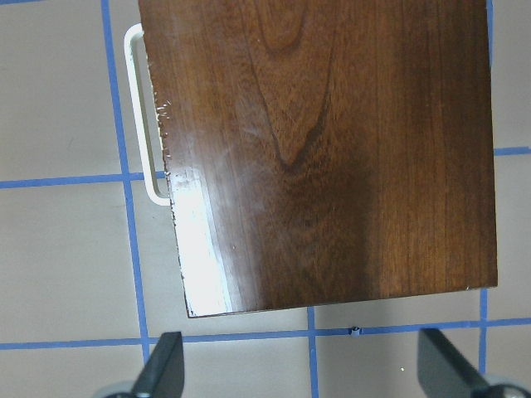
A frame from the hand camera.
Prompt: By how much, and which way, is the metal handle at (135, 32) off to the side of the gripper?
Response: Left by 13.4 cm.

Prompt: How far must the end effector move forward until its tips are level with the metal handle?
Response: Approx. 21.0 cm.

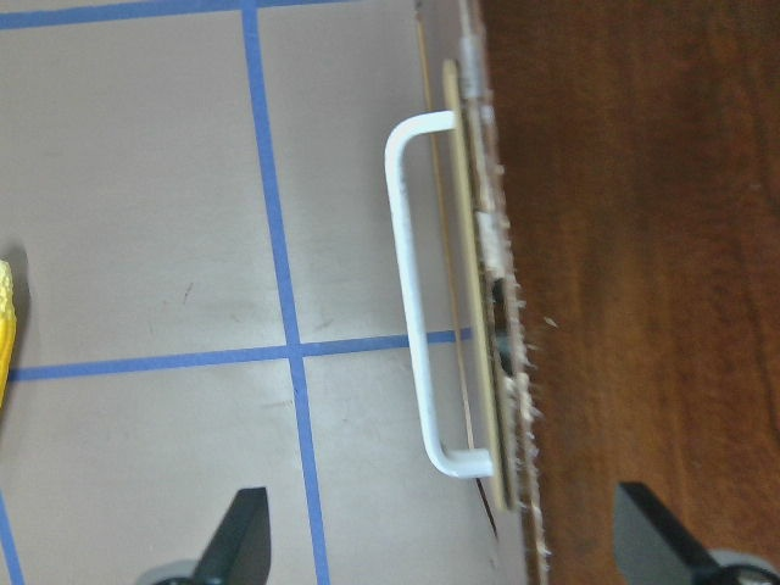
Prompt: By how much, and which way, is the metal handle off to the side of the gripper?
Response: Right by 2.2 cm.

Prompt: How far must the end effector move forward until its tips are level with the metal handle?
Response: Approx. 10.8 cm.

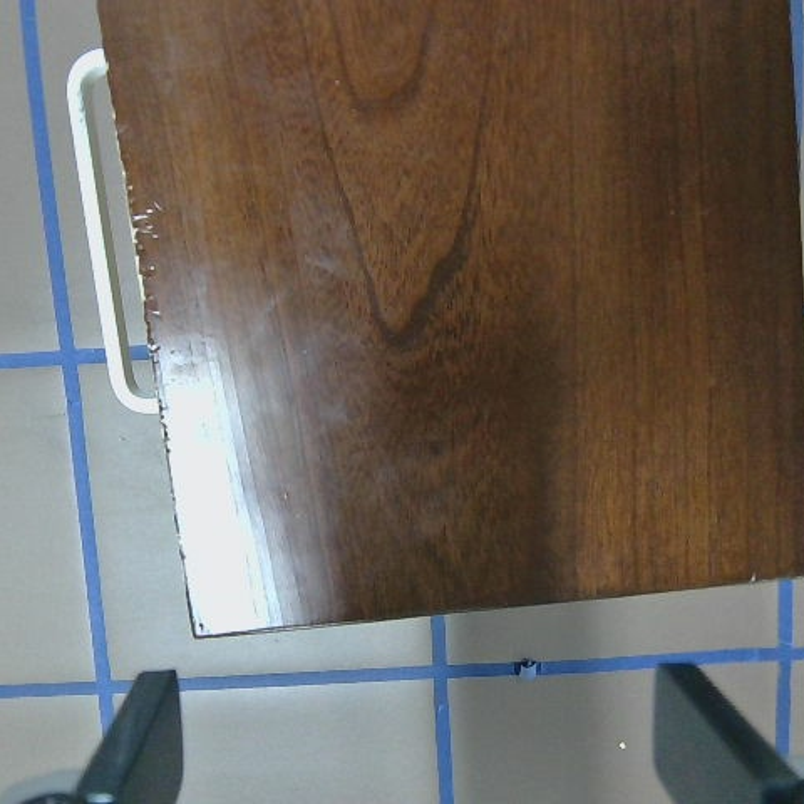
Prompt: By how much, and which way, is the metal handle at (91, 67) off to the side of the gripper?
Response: Left by 13.2 cm.

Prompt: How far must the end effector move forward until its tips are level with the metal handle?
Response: Approx. 21.3 cm.

